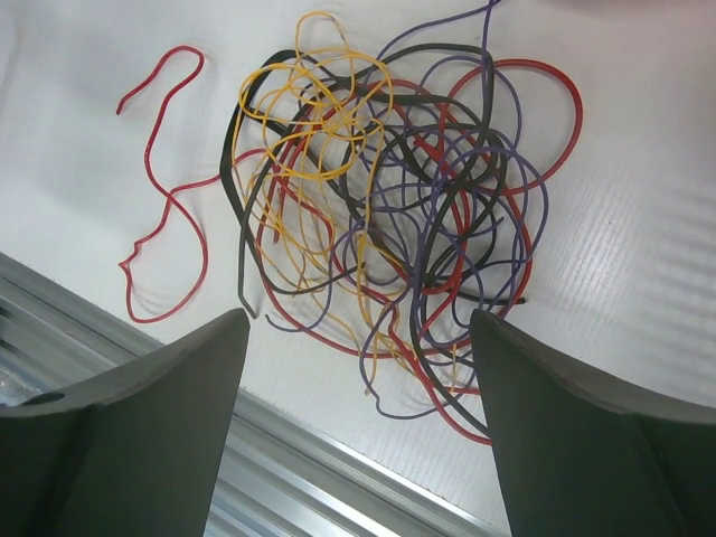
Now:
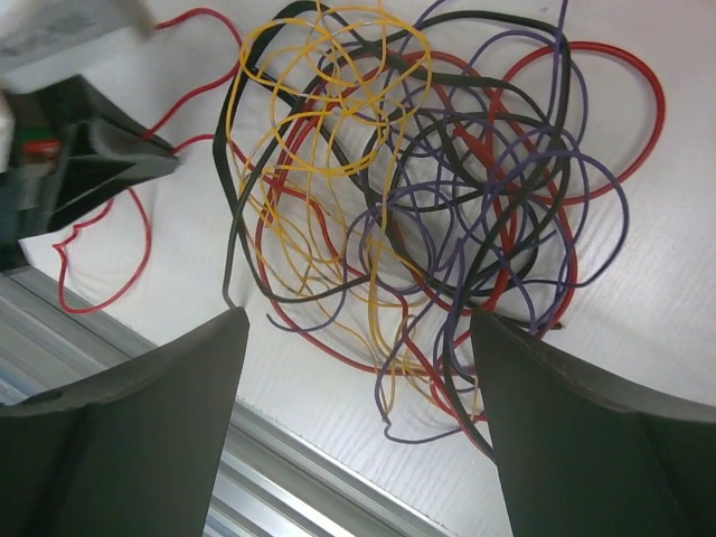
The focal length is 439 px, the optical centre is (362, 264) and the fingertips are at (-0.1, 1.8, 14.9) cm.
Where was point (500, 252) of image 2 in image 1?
[454, 237]
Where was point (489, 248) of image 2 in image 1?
[444, 234]
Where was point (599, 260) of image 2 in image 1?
[546, 238]
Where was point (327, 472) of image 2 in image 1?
[338, 460]
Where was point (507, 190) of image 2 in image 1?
[459, 186]
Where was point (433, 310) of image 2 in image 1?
[410, 294]
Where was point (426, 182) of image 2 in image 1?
[394, 186]
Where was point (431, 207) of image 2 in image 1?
[402, 208]
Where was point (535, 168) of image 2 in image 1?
[486, 167]
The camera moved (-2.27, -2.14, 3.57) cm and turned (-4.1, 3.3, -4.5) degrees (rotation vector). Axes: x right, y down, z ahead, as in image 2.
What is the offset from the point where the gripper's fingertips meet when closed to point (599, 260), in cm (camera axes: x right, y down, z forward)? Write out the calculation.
Match in image 1: (546, 238)
Lens distortion: small
With the camera's turn undone = (546, 238) rotated by (4.1, -3.3, 4.5) degrees = (521, 221)
Shift in x = 521 − 599 = -78 px
Pixels from centre = 521 − 362 = 159 px
Depth = (focal length × move right − pixels from centre × move ahead) / shift = (439 × (-2.27) − 159 × 3.57) / (-78) = (-996.53 − 567.63) / (-78) = -1564.16 / (-78) = 20.1 cm
Right of the camera = (x − centre x) × depth / focal length = (599 − 362) × 20.1 / 439 = 10.9 cm
Down from the camera = (y − centre y) × depth / focal length = (260 − 264) × 20.1 / 439 = -0.2 cm
Offset = (right, down, depth) − fingertips = (10.9, -0.2, 20.1) − (-0.1, 1.8, 14.9) = (11.0, -2.0, 5.2) cm
Between the fingers? no
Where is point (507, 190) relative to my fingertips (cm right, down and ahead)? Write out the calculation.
Match in image 1: (459, 186)
Lens distortion: small
With the camera's turn undone = (459, 186) rotated by (4.1, -3.3, 4.5) degrees = (441, 161)
Shift in x = 441 − 507 = -66 px
Pixels from centre = 441 − 362 = 79 px
Depth = (focal length × move right − pixels from centre × move ahead) / shift = (439 × (-2.27) − 79 × 3.57) / (-66) = (-996.53 − 282.03) / (-66) = -1278.56 / (-66) = 19.4 cm
Right of the camera = (x − centre x) × depth / focal length = (507 − 362) × 19.4 / 439 = 6.4 cm
Down from the camera = (y − centre y) × depth / focal length = (190 − 264) × 19.4 / 439 = -3.3 cm
Offset = (right, down, depth) − fingertips = (6.4, -3.3, 19.4) − (-0.1, 1.8, 14.9) = (6.5, -5.1, 4.5) cm
Between the fingers? no
